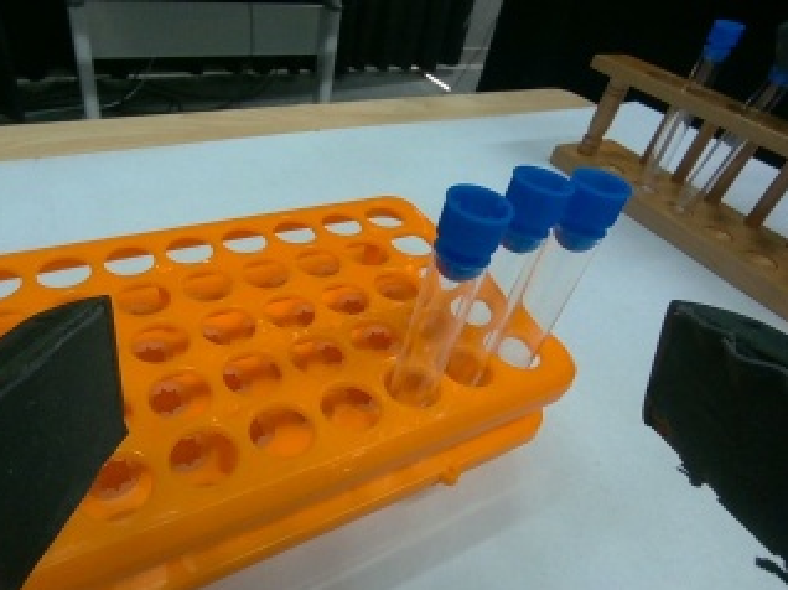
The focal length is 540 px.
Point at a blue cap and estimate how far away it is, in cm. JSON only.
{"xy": [477, 209], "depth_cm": 13.0}
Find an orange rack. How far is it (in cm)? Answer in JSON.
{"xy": [271, 447], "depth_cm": 15.6}
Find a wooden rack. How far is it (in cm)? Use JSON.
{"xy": [766, 264], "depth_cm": 33.3}
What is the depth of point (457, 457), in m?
0.18
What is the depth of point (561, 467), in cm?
21.4
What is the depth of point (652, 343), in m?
0.28
